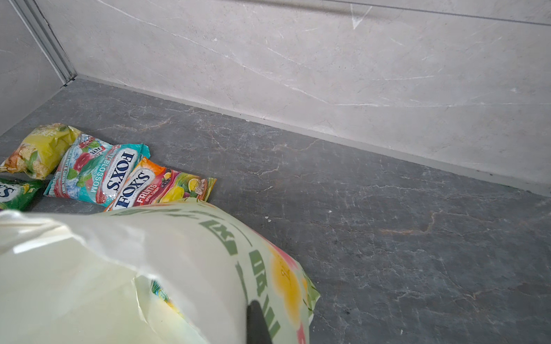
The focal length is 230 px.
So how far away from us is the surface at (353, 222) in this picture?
About 40 centimeters.

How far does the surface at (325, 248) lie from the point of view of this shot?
Close to 37 centimeters.

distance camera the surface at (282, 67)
Looks like 45 centimeters.

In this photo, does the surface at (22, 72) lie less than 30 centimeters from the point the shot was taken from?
Nope

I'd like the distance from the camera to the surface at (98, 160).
Maybe 40 centimeters.

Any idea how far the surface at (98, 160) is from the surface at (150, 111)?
~18 centimeters

